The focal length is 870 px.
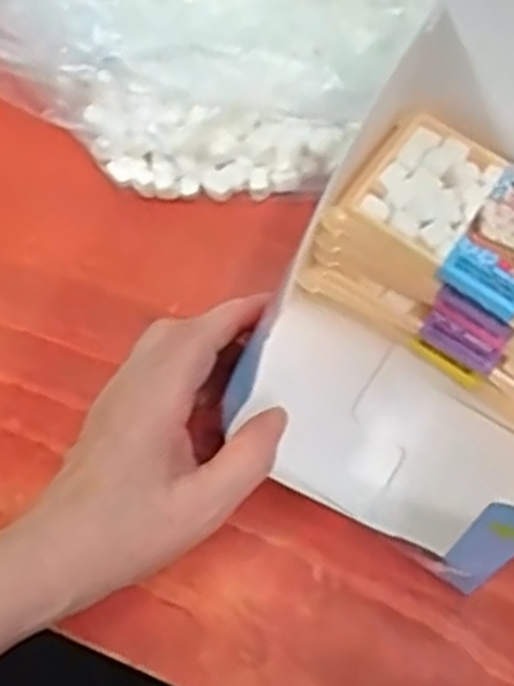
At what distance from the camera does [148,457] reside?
0.36m

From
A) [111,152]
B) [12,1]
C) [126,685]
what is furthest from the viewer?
[126,685]

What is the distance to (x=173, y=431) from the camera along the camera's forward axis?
37.3cm

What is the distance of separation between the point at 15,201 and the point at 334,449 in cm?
22.5

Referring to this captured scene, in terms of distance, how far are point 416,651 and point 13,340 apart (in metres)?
0.24

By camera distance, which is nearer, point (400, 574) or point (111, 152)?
point (400, 574)

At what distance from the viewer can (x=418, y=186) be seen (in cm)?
39.7

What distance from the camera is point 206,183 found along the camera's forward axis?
1.576 ft

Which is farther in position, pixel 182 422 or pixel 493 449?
pixel 493 449

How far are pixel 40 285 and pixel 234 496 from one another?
0.17m

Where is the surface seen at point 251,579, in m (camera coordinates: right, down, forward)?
(-0.003, 0.108, 0.413)

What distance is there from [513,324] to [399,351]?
3.27 inches

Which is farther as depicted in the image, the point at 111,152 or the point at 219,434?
the point at 111,152

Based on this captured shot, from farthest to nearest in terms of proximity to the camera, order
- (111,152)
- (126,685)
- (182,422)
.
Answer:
(126,685) > (111,152) > (182,422)

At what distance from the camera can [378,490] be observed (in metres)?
0.42

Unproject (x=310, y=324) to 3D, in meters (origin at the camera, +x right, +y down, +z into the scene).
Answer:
(0.027, -0.010, 0.450)

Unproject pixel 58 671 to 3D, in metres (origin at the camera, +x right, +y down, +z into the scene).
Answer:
(-0.135, 0.221, 0.604)

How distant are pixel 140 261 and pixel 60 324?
0.181 ft

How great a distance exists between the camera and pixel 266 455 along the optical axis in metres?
0.38

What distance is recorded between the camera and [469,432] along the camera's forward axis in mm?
437

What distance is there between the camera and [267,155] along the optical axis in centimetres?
47.9

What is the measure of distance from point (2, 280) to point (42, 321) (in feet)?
0.12

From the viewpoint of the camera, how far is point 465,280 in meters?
0.38
